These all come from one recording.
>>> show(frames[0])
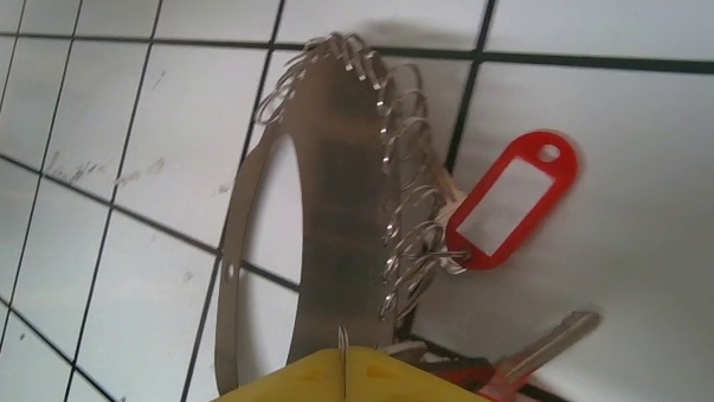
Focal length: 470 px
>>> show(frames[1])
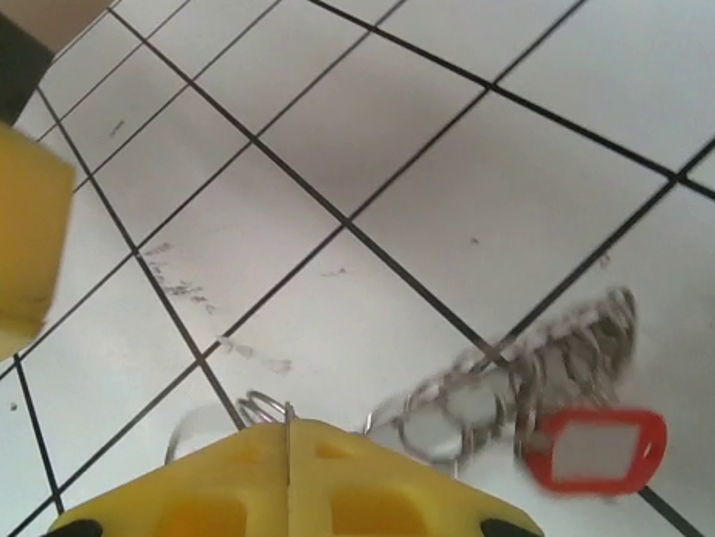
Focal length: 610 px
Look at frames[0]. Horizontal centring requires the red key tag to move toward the left.
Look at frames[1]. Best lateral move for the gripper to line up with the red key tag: right.
